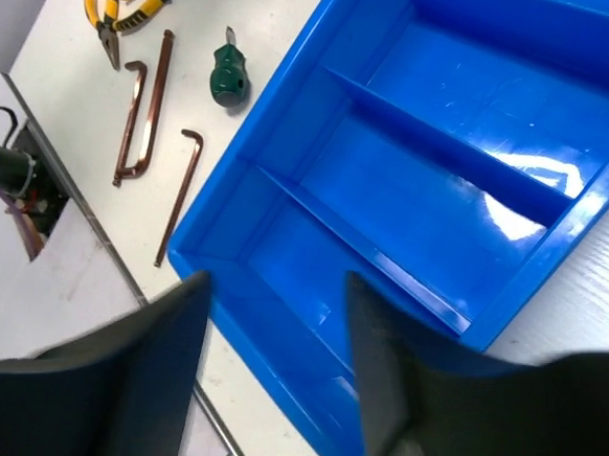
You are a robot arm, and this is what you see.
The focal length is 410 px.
In the picture, is moving to the blue tray at (x=452, y=76) from the centre a move towards or away from the left edge? -> Away from.
If air were blown at the blue tray at (x=452, y=76) from the photo's middle outward, which way would the blue tray at (x=452, y=76) be pushed, left or right? -> Right.
